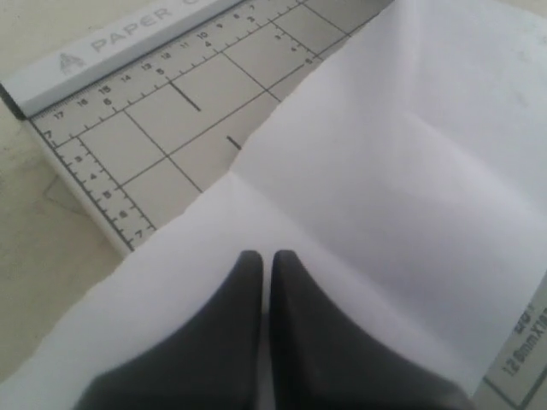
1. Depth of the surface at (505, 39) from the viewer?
The depth is 0.183 metres.
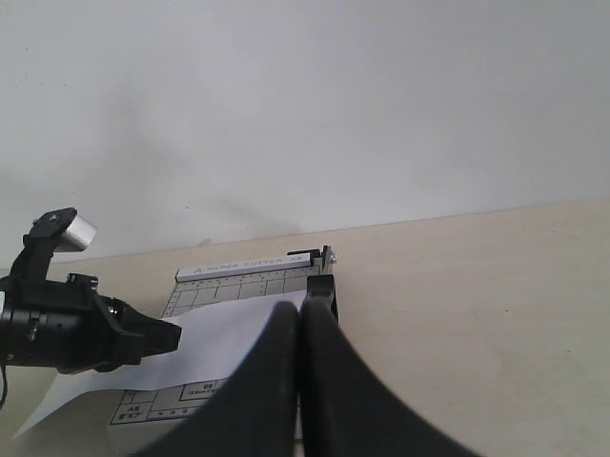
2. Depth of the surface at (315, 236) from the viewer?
The depth is 0.694 metres.
